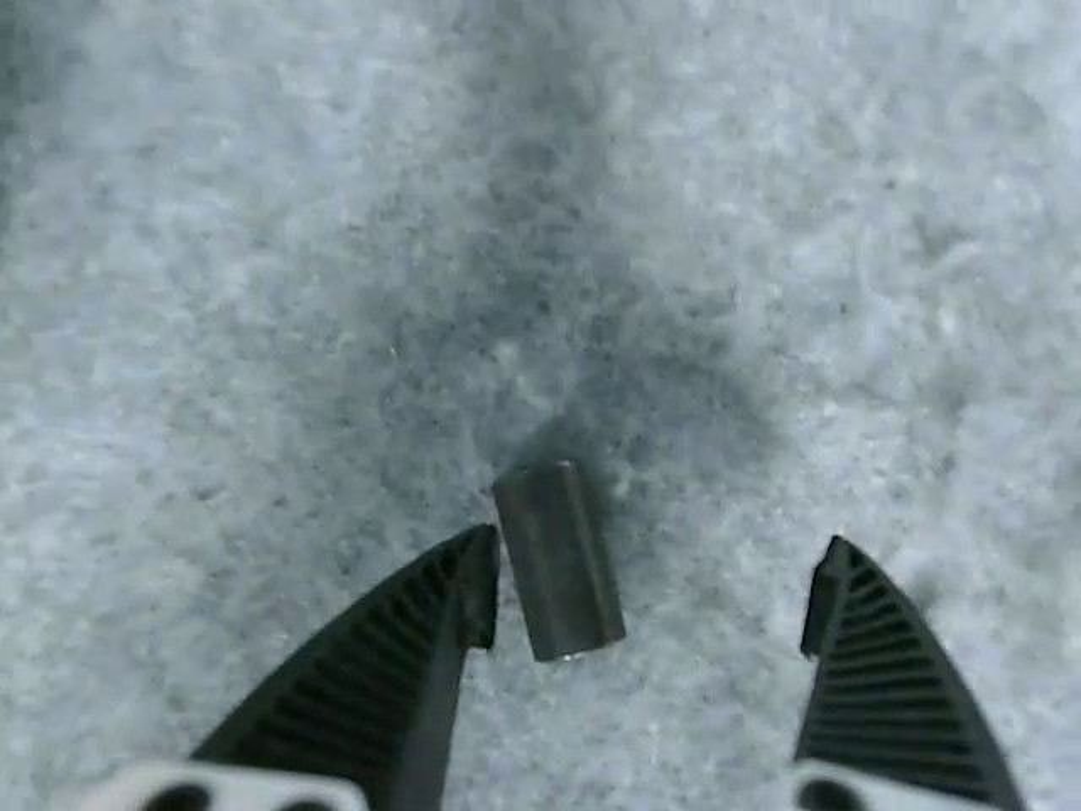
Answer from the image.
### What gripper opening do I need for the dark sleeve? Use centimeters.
About 1.8 cm

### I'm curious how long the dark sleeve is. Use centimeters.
About 3.4 cm

